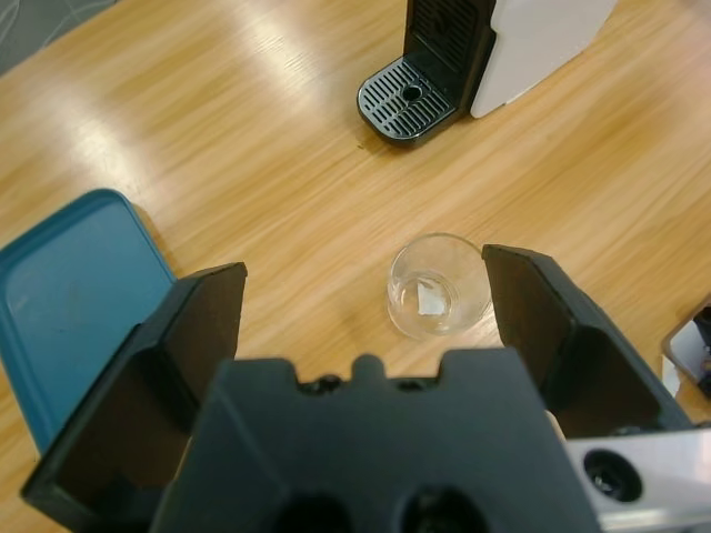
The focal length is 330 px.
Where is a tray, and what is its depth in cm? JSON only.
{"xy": [67, 301], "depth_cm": 31.3}
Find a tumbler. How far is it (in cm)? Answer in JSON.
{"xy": [437, 285], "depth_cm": 30.8}
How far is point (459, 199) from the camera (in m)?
0.33
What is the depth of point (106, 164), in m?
0.35
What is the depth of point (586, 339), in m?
0.07
